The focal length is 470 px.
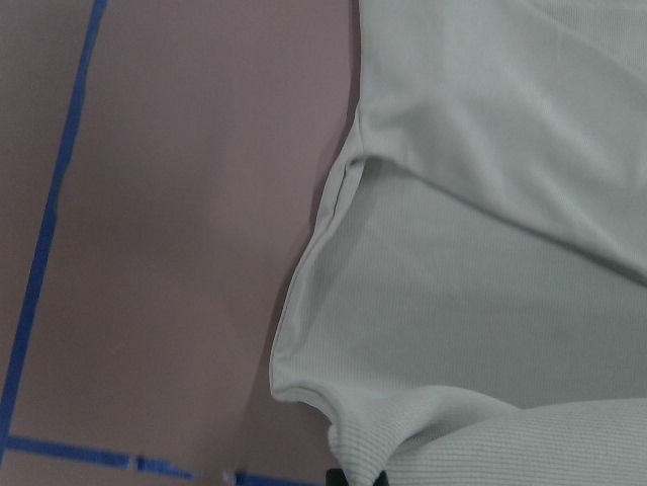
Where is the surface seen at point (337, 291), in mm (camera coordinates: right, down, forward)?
(10, 34, 357)

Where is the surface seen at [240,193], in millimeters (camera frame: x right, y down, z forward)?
(-64, -39, 357)

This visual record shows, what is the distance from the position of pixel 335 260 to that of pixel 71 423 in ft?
0.732

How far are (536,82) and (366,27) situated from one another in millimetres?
145

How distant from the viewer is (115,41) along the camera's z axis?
35.6 cm

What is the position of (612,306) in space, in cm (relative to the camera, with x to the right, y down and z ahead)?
(23.0, 4.8, 37.4)

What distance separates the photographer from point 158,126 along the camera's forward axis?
13.99 inches

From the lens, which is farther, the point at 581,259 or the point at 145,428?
the point at 581,259

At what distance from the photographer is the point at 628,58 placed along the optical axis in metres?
0.390

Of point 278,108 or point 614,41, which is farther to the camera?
point 614,41

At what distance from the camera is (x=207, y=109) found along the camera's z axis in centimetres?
35.9

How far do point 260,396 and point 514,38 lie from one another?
13.63 inches

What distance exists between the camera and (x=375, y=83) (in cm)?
37.0

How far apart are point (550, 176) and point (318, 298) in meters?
0.210

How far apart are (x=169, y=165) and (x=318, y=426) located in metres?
0.225

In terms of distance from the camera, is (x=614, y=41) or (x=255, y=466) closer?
(x=255, y=466)

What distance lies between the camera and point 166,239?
35.0 centimetres

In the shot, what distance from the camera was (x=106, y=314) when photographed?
0.343 meters

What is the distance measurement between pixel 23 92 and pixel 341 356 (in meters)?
0.306

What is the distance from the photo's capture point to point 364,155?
1.196 feet

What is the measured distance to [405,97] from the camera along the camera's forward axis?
1.217ft
